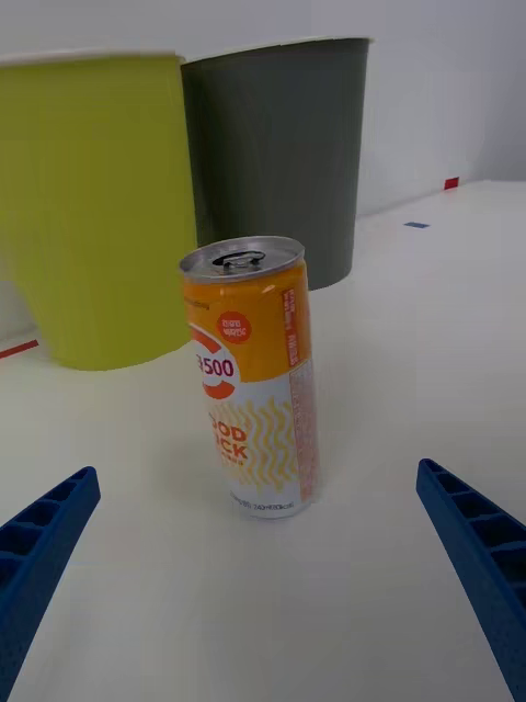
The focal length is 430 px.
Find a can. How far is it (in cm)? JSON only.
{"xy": [251, 378], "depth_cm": 17.4}
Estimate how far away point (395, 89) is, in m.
0.665
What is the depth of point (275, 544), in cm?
20.5
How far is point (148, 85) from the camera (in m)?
0.296
